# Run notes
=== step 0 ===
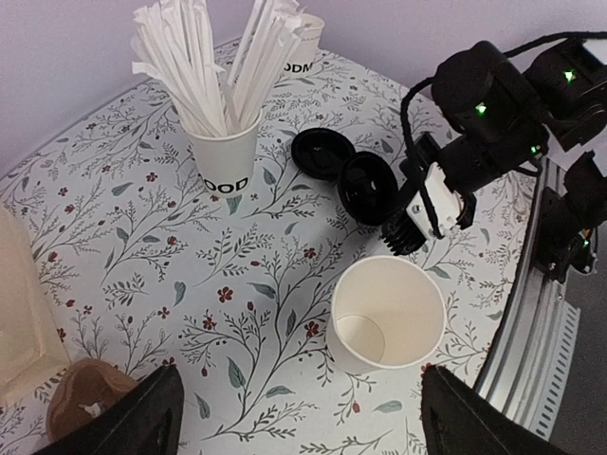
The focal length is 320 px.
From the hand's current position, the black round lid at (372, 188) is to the right.
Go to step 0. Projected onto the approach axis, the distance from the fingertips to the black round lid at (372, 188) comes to 0.310 metres.
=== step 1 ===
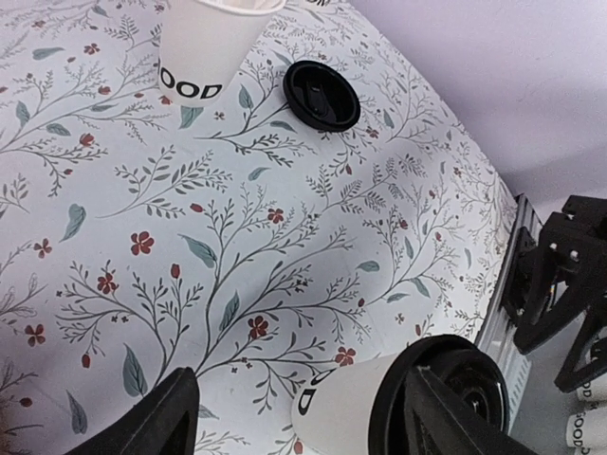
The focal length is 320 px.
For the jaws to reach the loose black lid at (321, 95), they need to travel 0.020 metres right, 0.069 metres up and 0.297 metres forward.
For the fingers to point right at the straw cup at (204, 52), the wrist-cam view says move up.
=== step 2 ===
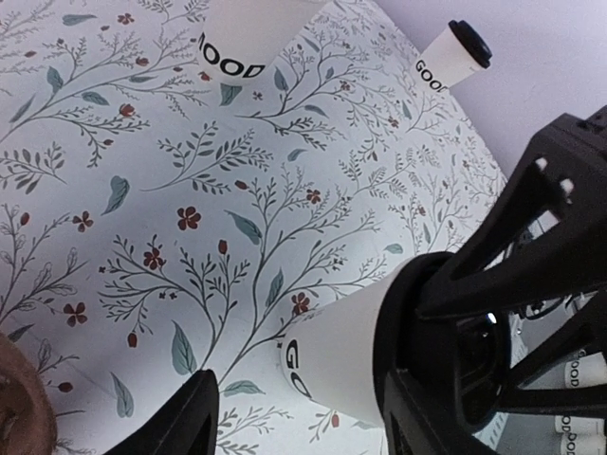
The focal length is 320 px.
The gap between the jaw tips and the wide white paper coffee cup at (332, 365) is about 0.044 metres.
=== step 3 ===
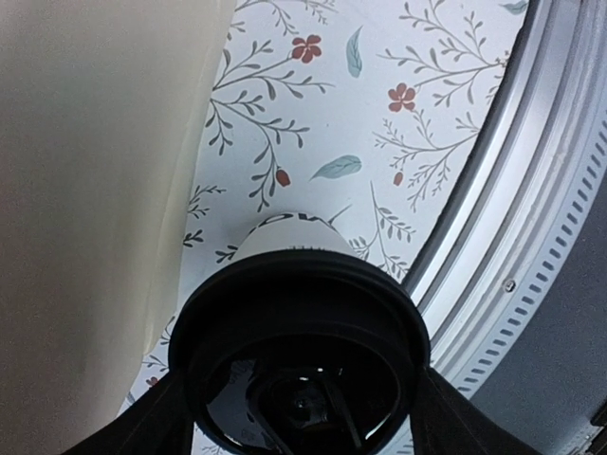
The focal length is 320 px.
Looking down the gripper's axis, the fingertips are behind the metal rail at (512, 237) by 0.117 metres.
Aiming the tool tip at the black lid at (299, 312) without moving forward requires 0.001 metres left and 0.035 metres up.
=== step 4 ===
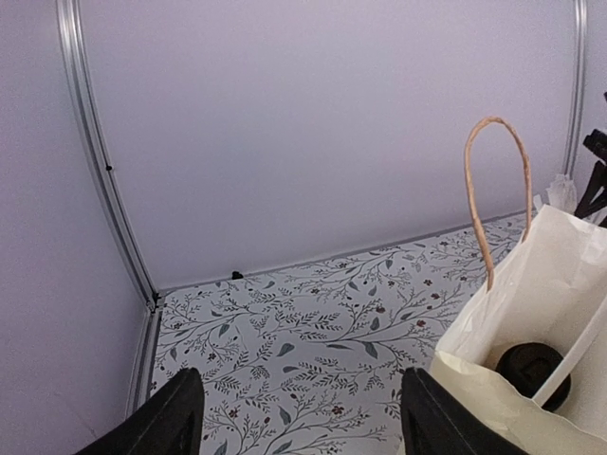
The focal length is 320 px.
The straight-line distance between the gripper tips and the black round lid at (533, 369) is 0.295 metres.
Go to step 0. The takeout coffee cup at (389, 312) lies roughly 0.221 metres from the fingertips.
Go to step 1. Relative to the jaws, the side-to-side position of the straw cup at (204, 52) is 0.069 metres left.
